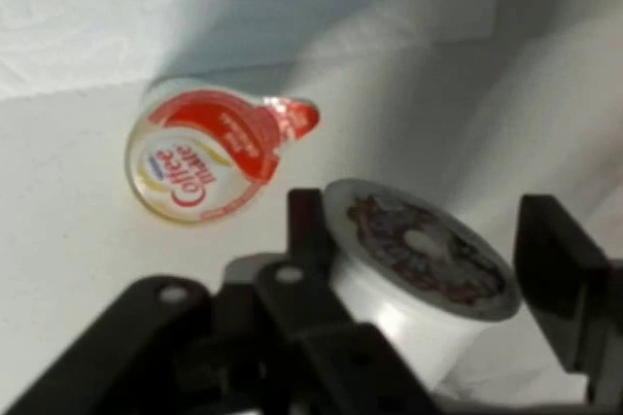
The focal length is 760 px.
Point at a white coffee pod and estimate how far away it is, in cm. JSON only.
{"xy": [431, 260], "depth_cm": 16.0}
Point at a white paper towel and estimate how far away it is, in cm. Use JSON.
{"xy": [49, 33], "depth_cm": 18.3}
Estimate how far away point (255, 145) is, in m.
0.17
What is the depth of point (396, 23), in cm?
19.7
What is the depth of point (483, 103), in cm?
21.0
